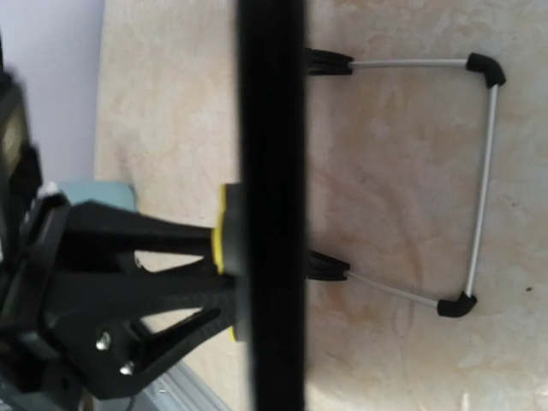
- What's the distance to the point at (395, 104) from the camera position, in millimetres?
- Maybe 281 millimetres.
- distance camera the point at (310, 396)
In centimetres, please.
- Approximately 37.0 centimetres.
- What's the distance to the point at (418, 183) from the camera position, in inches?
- About 10.8 inches.
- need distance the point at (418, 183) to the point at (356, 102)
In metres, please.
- I'd say 0.075 metres.
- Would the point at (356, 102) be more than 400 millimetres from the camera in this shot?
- no
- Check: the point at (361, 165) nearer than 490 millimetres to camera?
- yes
